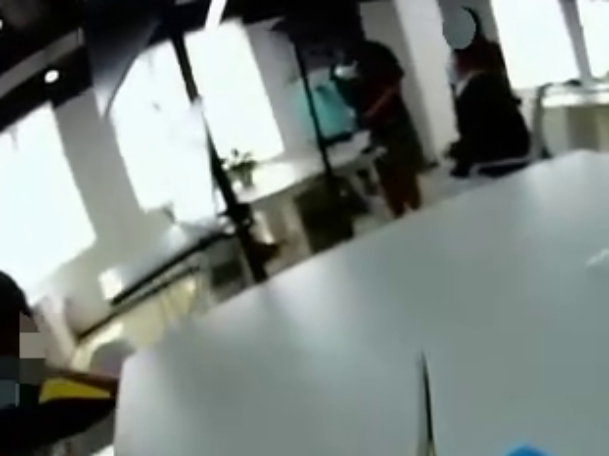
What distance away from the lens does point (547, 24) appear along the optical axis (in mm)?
4020

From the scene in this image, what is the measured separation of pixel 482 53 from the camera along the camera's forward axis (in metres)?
1.97

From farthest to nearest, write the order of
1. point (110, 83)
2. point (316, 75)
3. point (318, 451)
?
point (316, 75)
point (110, 83)
point (318, 451)

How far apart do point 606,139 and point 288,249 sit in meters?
2.48

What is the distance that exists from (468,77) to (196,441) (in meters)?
1.83

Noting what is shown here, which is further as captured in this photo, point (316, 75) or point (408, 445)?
point (316, 75)

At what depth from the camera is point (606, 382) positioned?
0.757 ft

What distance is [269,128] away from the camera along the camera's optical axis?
4073 millimetres

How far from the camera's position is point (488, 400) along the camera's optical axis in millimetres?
273

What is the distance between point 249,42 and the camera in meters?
3.88

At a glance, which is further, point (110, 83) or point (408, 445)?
point (110, 83)

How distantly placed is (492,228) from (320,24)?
1386 millimetres

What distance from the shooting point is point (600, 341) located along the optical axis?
27.4 centimetres

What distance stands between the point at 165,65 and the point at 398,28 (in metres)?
2.36

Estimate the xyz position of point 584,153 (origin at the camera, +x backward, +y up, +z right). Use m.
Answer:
(-0.898, 0.231, 0.705)

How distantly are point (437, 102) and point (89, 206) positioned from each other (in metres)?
3.44

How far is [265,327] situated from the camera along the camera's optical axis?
55.9 cm

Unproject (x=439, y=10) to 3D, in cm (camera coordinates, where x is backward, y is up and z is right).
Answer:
(-311.6, 193.2, 99.0)

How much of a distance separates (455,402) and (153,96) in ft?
13.50

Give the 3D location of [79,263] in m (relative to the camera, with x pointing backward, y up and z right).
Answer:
(-3.796, -0.217, -2.330)

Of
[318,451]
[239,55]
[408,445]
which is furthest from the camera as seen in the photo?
[239,55]

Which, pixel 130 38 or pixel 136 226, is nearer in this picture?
pixel 130 38

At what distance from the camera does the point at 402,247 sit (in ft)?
2.17
